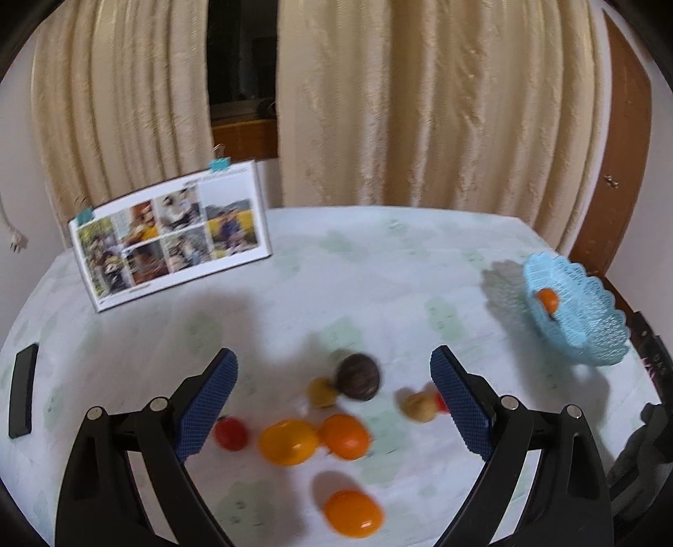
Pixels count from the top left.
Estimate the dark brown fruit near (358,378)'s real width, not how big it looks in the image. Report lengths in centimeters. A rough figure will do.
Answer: Around 4 cm across.
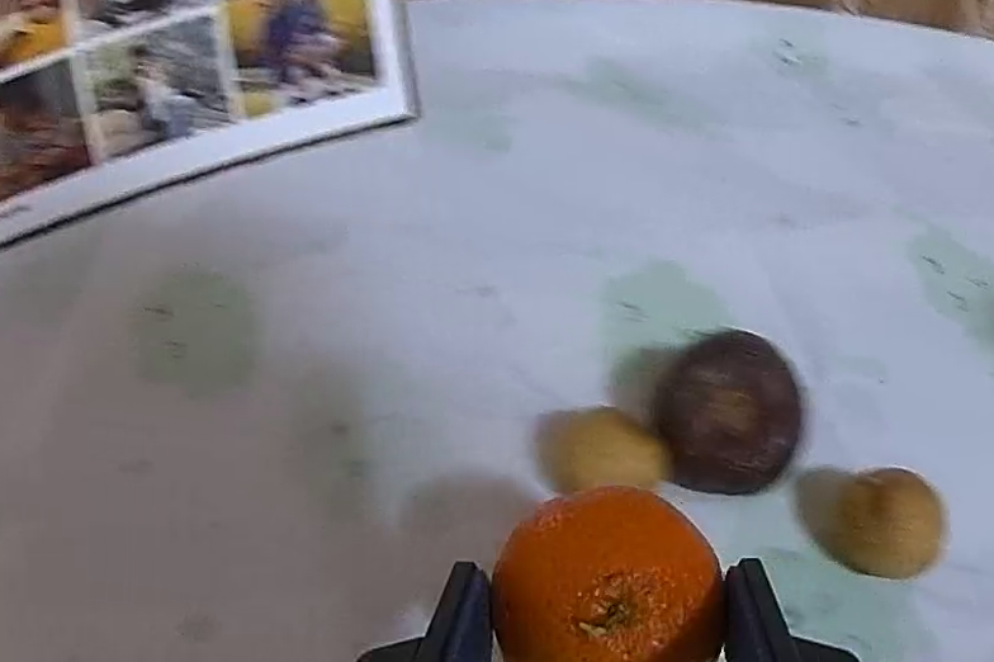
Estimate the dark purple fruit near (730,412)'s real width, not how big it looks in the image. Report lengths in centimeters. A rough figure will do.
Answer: Around 4 cm across.
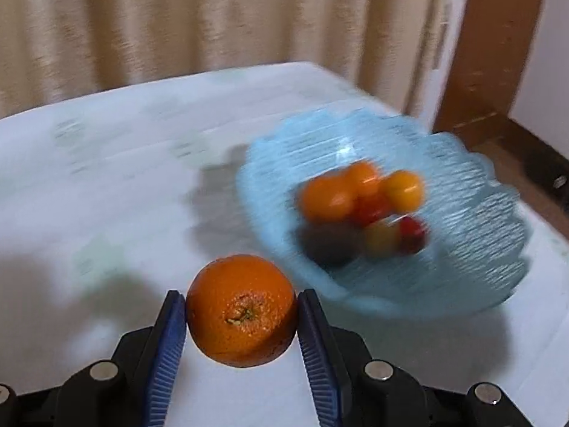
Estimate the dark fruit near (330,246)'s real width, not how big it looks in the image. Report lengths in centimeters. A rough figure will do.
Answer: Around 3 cm across.
